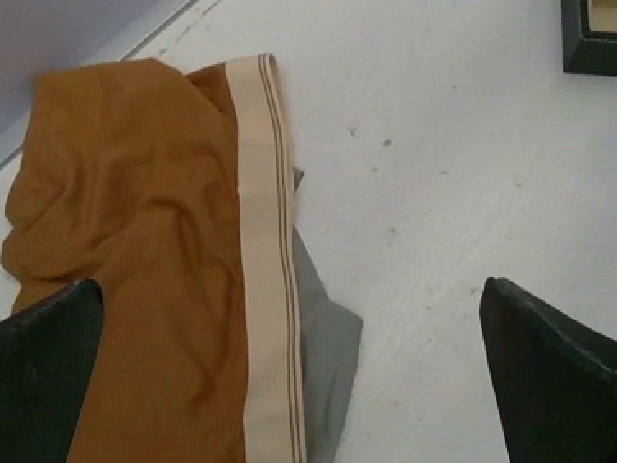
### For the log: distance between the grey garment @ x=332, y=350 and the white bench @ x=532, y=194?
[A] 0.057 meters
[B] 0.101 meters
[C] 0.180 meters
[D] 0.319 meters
[C] 0.180 meters

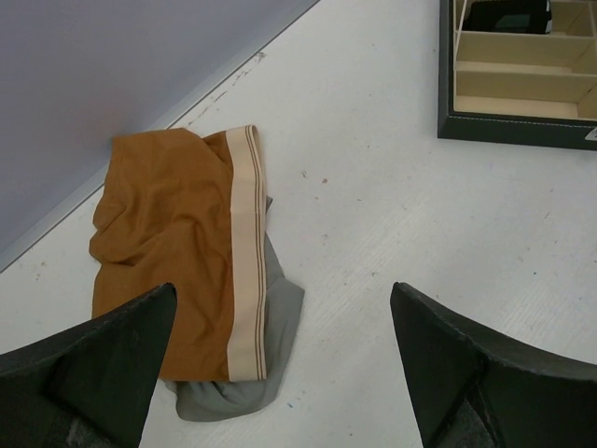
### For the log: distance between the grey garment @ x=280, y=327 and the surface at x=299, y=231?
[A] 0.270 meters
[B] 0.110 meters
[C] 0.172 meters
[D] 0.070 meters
[B] 0.110 meters

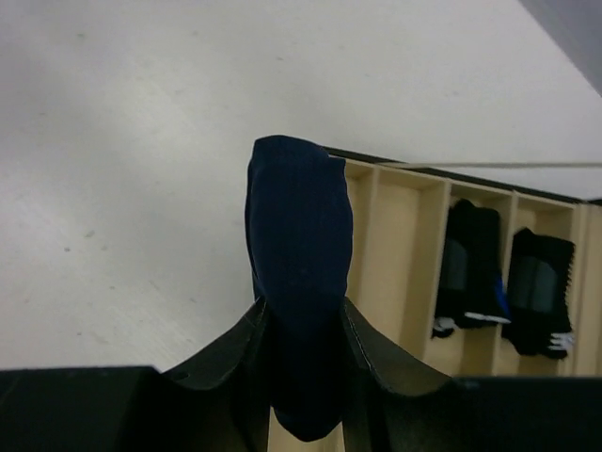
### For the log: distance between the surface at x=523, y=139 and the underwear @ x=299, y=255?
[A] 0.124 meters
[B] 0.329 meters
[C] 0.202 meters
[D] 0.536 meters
[B] 0.329 meters

